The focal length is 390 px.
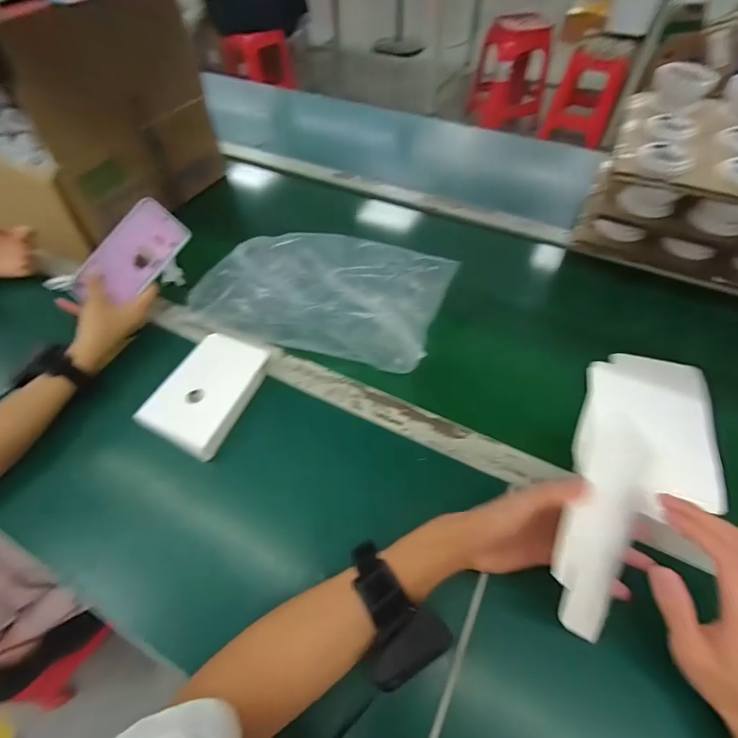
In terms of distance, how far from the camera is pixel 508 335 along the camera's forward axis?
2.111ft

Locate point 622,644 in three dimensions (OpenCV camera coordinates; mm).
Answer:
(237, 258, 367)

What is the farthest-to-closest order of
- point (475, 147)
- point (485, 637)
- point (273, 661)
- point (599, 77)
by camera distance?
1. point (599, 77)
2. point (475, 147)
3. point (485, 637)
4. point (273, 661)

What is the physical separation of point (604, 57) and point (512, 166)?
3.827ft

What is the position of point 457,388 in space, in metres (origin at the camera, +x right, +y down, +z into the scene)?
(0.151, 0.034, 0.667)

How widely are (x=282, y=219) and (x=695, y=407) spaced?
817 millimetres

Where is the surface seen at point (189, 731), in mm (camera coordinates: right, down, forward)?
(-111, 225, 243)

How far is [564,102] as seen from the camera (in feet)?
7.44

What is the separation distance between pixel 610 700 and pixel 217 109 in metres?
1.84

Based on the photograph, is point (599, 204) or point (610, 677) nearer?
point (610, 677)

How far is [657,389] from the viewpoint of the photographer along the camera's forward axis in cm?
47.4

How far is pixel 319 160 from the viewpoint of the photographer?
5.500 feet

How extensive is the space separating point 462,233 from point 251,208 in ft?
1.56

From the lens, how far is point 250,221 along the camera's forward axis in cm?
84.9

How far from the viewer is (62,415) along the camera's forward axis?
48.8 centimetres

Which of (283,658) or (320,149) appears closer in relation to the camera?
(283,658)

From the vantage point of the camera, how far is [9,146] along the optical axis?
0.70 metres

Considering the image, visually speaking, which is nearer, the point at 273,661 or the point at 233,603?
the point at 273,661

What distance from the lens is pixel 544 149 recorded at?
1393mm

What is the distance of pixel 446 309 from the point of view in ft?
2.23

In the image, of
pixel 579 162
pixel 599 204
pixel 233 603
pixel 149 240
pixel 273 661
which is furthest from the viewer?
pixel 579 162

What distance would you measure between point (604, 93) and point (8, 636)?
10.220 ft

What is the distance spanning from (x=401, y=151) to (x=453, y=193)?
285 mm
